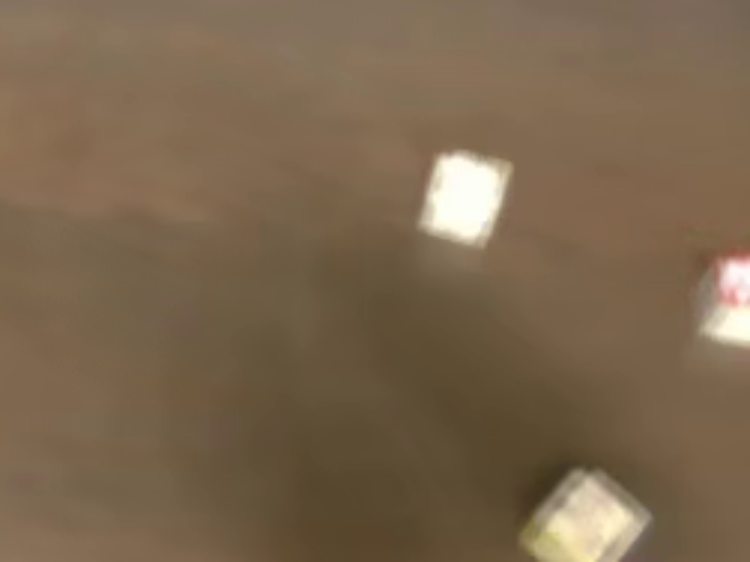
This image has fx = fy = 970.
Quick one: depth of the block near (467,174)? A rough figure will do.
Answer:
The depth is 49cm.
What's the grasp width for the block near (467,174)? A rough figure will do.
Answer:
4cm wide.
